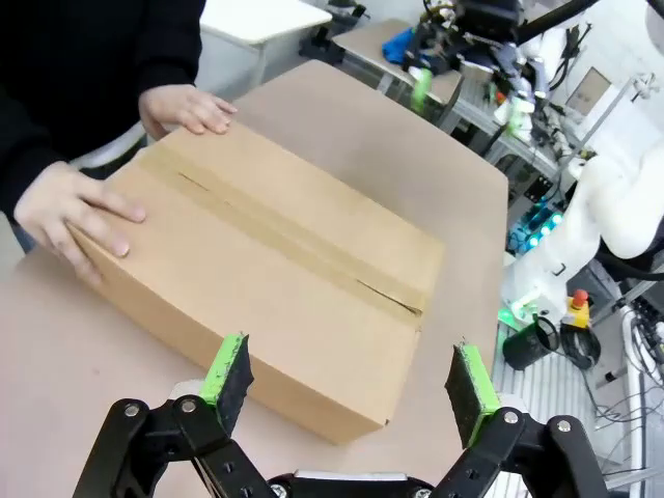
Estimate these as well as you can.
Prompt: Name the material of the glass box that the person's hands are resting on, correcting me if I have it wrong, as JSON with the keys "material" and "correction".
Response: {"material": "cardboard", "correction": "The box is made of cardboard, not glass."}

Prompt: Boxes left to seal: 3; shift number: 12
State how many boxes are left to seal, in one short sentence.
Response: There are 3 boxes left to seal.

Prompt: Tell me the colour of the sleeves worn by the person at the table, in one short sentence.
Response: The sleeves are black.

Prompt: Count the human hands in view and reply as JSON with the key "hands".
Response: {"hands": 2}

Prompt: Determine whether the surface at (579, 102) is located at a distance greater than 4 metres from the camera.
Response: no

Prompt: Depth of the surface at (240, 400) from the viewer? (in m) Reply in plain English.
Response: The distance from the camera to the surface at (240, 400) is 0.126 metres.

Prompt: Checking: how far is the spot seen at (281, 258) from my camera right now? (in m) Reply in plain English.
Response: Relative to the camera, the spot seen at (281, 258) sits at a depth of 0.352 metres.

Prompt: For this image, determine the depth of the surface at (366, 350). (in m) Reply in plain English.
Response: The estimated depth of the surface at (366, 350) from the camera is 0.334 metres.

